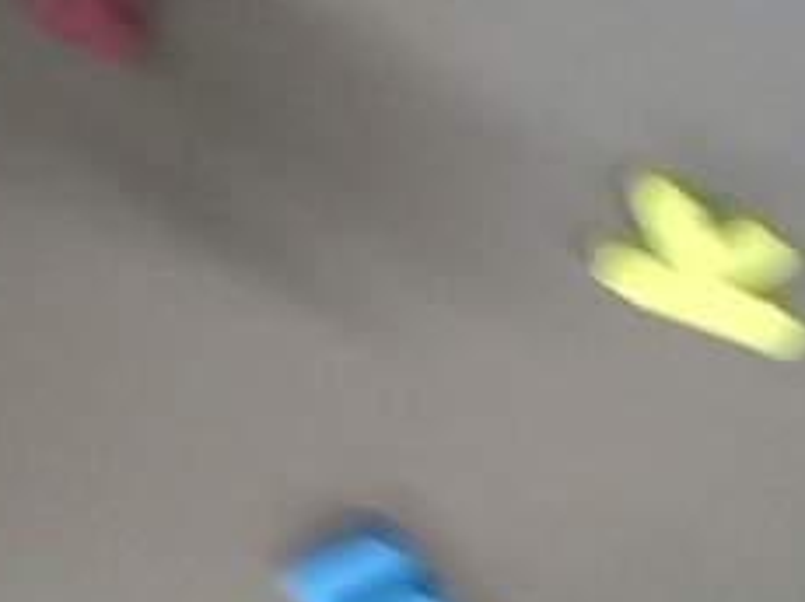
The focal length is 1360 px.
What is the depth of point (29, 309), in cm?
24.6
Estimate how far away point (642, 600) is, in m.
0.27
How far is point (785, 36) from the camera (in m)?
0.21
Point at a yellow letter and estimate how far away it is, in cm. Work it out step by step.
Position in the image: (708, 271)
Endpoints: (688, 327), (740, 216)
Size in pixels = √((740 − 688)² + (327 − 216)²) = 123 px
Real size ≈ 2.1 cm
Distance from the camera = focal length × real size ÷ size in pixels = 1360 × 2.1 ÷ 123 = 23.2 cm
